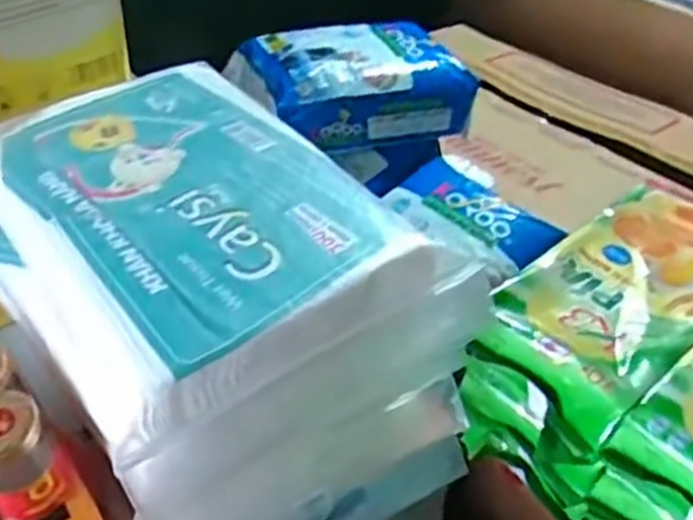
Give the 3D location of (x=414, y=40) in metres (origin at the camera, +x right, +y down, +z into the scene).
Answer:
(0.072, -0.234, 0.848)

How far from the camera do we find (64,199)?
0.48 m

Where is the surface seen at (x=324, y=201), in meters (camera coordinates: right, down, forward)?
(-0.014, -0.035, 0.477)

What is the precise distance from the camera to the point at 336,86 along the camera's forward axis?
0.78 meters

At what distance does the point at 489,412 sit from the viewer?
1.811 feet

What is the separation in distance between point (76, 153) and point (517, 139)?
618 millimetres

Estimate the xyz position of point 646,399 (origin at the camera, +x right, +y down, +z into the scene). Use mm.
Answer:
(170, 79, 450)

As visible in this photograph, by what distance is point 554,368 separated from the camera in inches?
18.64

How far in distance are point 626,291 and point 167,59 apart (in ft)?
3.25

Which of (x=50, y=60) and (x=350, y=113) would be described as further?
(x=350, y=113)

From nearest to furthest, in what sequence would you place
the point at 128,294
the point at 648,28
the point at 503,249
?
1. the point at 128,294
2. the point at 503,249
3. the point at 648,28

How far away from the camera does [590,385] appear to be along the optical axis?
18.05 inches

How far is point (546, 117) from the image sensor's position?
1.02 meters

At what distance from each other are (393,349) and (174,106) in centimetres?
24.6

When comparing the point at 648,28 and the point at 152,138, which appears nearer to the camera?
the point at 152,138

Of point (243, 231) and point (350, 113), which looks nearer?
point (243, 231)

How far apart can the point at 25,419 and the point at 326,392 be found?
0.578ft

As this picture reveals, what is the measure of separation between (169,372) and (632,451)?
0.866 feet

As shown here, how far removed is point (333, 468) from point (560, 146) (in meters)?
0.61

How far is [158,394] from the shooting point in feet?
1.26

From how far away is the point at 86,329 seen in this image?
432 mm

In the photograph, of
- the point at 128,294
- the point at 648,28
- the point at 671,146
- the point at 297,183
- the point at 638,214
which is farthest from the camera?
the point at 648,28

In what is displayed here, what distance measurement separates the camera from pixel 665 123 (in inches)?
38.49
